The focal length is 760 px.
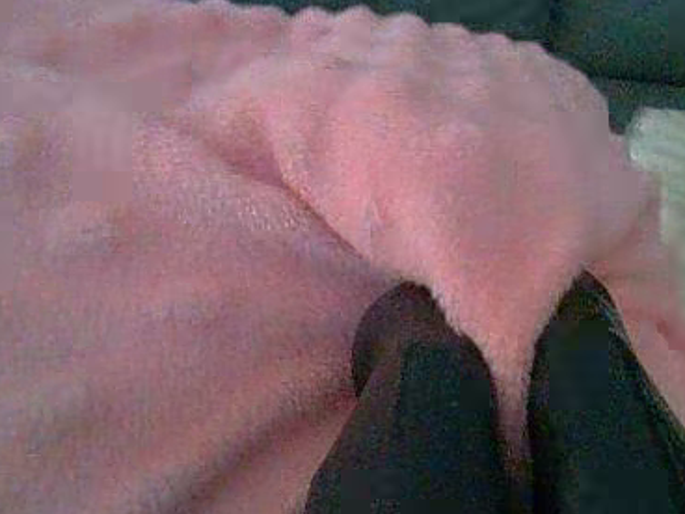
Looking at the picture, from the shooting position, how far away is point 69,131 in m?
0.122

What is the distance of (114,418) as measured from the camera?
0.294 ft

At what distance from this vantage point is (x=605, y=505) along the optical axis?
0.192 ft

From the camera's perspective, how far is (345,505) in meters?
0.062

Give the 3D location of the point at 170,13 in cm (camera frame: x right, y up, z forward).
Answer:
(-3.7, 5.3, 16.8)

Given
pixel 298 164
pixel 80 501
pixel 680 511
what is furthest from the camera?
pixel 298 164

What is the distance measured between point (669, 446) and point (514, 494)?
0.60 inches

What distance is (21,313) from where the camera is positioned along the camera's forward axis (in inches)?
3.91

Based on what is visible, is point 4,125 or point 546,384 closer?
point 546,384

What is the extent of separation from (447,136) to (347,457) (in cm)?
4.6

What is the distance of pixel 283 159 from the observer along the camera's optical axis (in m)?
0.109

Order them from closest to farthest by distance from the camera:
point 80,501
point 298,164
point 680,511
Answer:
point 680,511 < point 80,501 < point 298,164

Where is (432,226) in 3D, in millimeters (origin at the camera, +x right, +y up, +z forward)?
(10, 3, 85)

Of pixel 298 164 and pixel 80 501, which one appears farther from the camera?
pixel 298 164

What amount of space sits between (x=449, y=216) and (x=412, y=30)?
0.090 metres

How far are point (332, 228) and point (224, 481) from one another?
3.5 cm

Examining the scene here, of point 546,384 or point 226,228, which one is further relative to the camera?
point 226,228

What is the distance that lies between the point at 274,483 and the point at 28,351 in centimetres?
3.4

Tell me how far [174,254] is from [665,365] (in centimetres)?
6.9

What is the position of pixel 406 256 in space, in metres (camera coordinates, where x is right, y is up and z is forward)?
(0.008, 0.000, 0.087)

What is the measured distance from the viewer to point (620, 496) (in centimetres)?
5.9

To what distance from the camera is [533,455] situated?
0.068m

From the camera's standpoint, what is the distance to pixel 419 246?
0.278 feet
